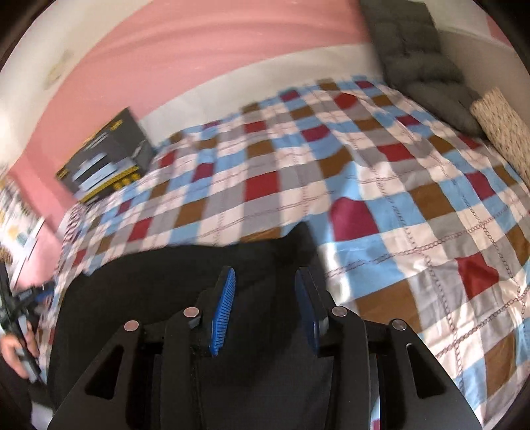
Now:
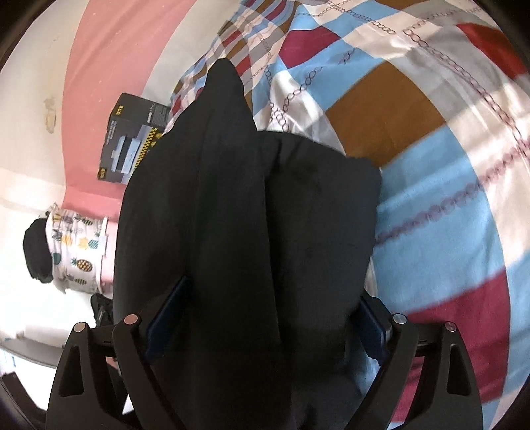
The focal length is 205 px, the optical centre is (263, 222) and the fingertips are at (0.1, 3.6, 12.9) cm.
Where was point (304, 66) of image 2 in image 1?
[347, 246]
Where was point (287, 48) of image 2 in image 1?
[336, 216]
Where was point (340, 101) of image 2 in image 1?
[367, 296]
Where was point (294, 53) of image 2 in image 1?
[340, 224]
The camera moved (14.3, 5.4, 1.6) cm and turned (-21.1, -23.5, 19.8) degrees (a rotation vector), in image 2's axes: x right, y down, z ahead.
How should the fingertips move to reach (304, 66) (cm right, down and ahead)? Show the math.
Match in image 1: (347, 246)
Lens distortion: noticeable, but triangulation still works here
Corrected for the turn = (347, 246) rotated by (21.1, 23.5, -19.8) degrees = (473, 102)
Parallax in x = 473 - 304 = 169 px
Pixels from centre = 473 - 263 = 210 px
Depth = (focal length · move right - pixels from centre · move ahead) / parallax = (205 · 14.3 - 210 · 1.6) / 169 = (2931.5 - 336) / 169 = 2595.5 / 169 = 15.4 cm
Right of the camera ≈ 4.0 cm
Down from the camera ≈ -15.3 cm
From the fingertips = (right, down, depth) - fingertips = (4.0, -15.3, 15.4) - (0.1, 3.6, 12.9) = (3.9, -18.9, 2.5) cm
Between the fingers? no
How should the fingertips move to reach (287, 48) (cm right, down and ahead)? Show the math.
Match in image 1: (336, 216)
Lens distortion: noticeable, but triangulation still works here
Corrected for the turn = (336, 216) rotated by (21.1, 23.5, -19.8) degrees = (447, 65)
Parallax in x = 447 - 287 = 160 px
Pixels from centre = 447 - 263 = 184 px
Depth = (focal length · move right - pixels from centre · move ahead) / parallax = (205 · 14.3 - 184 · 1.6) / 160 = (2931.5 - 294.4) / 160 = 2637.1 / 160 = 16.5 cm
Right of the camera ≈ 2.7 cm
Down from the camera ≈ -19.4 cm
From the fingertips = (right, down, depth) - fingertips = (2.7, -19.4, 16.5) - (0.1, 3.6, 12.9) = (2.6, -23.0, 3.6) cm
Between the fingers? no
